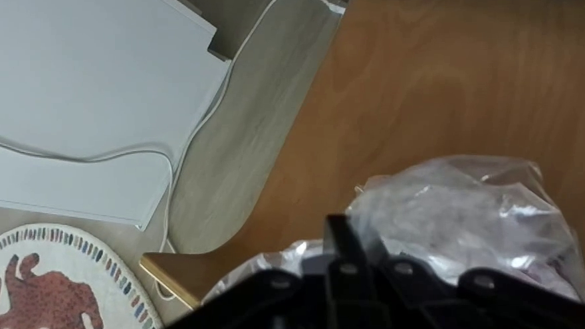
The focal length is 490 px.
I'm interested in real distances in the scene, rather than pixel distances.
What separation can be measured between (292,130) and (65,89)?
70.5 cm

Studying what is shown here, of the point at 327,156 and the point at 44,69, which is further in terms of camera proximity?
the point at 44,69

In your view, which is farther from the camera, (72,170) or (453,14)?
(72,170)

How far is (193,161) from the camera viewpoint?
4.313ft

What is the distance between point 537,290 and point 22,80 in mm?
1013

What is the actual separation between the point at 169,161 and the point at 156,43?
335 millimetres

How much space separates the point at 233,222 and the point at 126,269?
1.253 ft

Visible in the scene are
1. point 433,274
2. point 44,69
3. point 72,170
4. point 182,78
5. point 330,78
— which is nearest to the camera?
point 433,274

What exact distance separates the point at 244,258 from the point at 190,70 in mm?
864

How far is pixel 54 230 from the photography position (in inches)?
60.46

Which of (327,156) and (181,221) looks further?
(181,221)

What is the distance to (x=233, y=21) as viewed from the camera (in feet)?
4.408

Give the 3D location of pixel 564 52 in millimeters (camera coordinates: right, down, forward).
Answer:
(214, -88, 410)

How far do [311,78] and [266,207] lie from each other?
75.6cm

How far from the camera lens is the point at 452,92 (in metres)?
0.435

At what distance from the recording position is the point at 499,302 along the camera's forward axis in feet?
0.378

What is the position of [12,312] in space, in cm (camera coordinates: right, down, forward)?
(-94.6, 50.1, 156.1)

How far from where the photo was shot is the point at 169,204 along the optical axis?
1.325 m

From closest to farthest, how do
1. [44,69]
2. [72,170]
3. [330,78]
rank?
[330,78]
[44,69]
[72,170]

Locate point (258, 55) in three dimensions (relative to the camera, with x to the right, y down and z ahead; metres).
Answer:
(-0.089, -0.282, 1.281)

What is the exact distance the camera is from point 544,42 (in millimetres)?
417

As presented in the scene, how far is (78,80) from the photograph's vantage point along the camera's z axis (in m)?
1.015

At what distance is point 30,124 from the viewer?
38.49 inches
